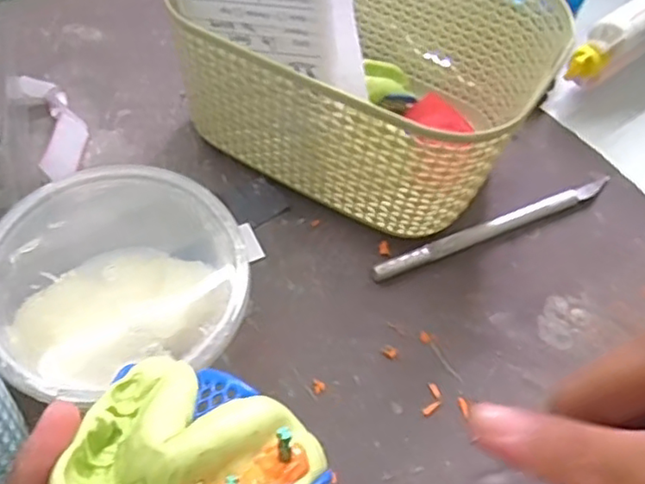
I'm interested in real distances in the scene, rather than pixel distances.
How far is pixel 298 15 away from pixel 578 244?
0.577 feet

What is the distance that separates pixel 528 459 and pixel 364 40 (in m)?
0.268

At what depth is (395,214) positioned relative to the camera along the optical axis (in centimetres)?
28.5

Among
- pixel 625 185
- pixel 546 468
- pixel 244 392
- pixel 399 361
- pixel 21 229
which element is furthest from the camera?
pixel 625 185

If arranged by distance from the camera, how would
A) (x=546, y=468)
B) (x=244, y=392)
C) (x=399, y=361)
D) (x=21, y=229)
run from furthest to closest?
(x=399, y=361)
(x=21, y=229)
(x=244, y=392)
(x=546, y=468)

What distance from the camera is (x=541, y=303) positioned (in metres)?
0.296

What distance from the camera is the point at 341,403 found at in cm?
25.9

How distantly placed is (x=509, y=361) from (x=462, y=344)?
20 mm

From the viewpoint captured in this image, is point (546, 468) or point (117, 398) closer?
point (546, 468)

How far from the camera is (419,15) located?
0.335m

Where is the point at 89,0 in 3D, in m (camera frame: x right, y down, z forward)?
(-0.150, -0.155, 0.390)

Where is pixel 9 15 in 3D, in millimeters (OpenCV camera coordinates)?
(-195, -141, 374)

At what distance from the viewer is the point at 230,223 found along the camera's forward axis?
0.254m

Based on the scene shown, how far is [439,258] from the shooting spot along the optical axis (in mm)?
298

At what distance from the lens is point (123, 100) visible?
1.134ft

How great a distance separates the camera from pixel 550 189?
0.336 meters

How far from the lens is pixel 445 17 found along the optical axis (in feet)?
1.080

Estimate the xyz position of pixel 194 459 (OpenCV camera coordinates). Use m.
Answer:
(-0.033, 0.056, 0.159)

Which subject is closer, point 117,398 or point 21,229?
point 117,398

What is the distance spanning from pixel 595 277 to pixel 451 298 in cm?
7.2

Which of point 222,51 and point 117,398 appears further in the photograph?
point 222,51

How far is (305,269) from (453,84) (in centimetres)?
13.8

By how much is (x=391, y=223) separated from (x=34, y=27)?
0.253m
